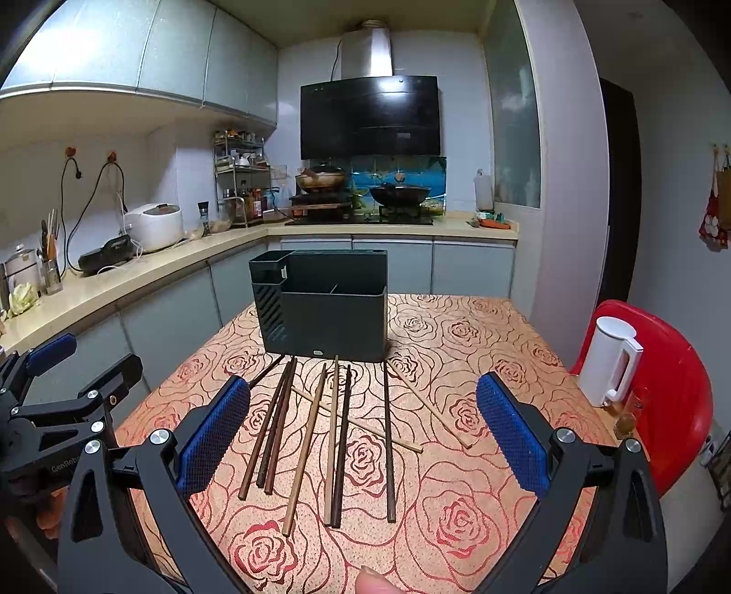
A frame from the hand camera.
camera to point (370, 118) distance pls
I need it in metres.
1.404 m.

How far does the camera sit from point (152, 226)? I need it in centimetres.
91.6 cm.

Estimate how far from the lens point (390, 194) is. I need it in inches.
50.9 in.

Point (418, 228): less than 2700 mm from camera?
Yep.

